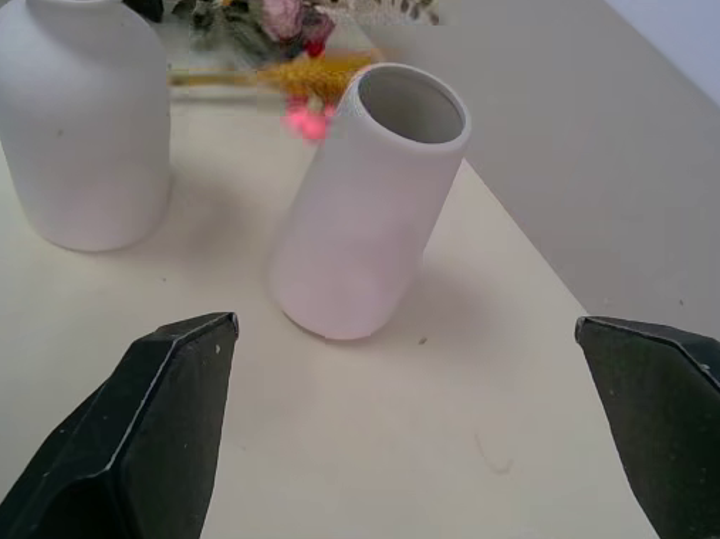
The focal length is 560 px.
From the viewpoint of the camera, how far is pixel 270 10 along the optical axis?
42.3cm

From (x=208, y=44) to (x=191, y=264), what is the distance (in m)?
0.203

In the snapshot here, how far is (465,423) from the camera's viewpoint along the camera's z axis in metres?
0.325

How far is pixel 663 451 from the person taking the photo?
7.8cm

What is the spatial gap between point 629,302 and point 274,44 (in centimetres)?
34.0

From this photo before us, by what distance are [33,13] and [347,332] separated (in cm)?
20.6

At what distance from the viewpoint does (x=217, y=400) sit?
9.2cm

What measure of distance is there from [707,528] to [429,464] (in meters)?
0.245

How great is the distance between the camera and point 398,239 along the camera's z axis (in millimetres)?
261

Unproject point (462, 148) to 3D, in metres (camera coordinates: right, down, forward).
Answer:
(0.042, -0.050, 0.232)

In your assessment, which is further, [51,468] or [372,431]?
[372,431]

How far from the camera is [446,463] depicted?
307mm

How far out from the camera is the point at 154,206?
0.308 m

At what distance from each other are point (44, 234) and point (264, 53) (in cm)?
22.7

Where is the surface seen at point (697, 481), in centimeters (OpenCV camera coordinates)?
(4.4, 2.7, 7.1)

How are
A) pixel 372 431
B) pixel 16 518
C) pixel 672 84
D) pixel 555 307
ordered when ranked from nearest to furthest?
1. pixel 16 518
2. pixel 372 431
3. pixel 555 307
4. pixel 672 84

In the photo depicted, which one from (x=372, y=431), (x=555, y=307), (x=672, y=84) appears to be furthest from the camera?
(x=672, y=84)

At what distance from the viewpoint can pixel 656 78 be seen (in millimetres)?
652

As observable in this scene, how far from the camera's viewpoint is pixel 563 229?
1.485ft

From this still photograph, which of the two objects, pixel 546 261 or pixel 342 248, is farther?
pixel 546 261

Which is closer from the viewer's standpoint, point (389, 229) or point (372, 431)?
point (389, 229)

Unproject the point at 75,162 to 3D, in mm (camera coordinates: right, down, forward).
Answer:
(-127, -48, 252)

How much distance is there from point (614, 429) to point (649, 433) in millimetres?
11
